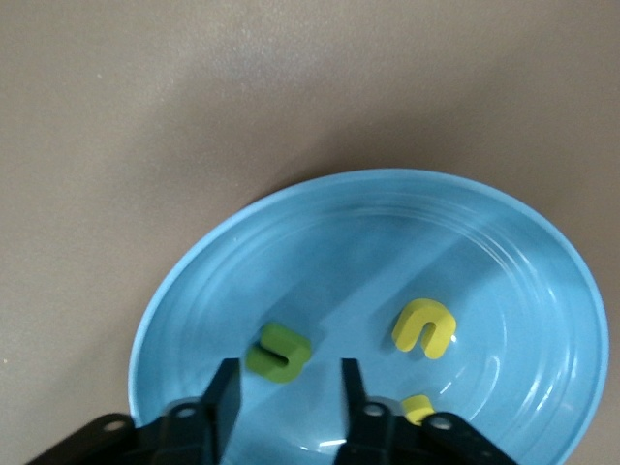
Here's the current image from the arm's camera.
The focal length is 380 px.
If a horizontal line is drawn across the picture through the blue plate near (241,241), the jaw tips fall below it.
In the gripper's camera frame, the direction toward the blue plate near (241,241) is up.
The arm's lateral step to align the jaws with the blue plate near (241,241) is 0.7in left.
